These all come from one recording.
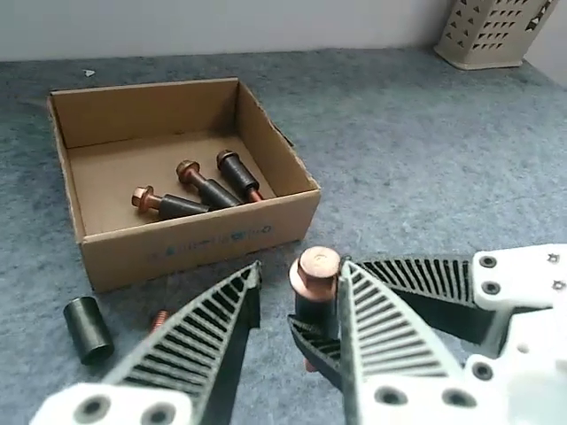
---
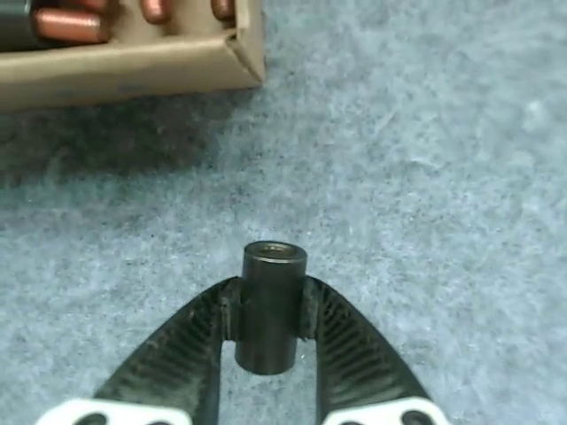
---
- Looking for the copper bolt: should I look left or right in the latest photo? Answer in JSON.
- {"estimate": "left"}
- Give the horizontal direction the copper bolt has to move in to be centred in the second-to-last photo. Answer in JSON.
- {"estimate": "right"}
